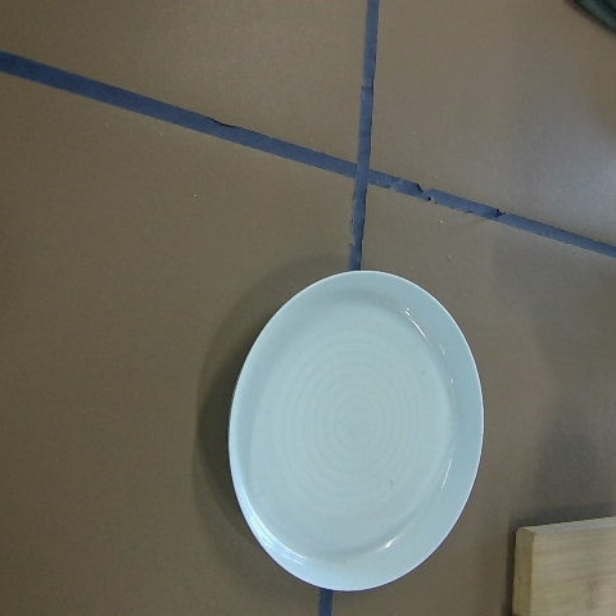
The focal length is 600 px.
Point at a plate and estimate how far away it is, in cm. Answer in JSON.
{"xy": [356, 422], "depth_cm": 37.5}
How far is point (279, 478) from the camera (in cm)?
34.4
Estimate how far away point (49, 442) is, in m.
0.284
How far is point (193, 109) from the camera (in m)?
0.329
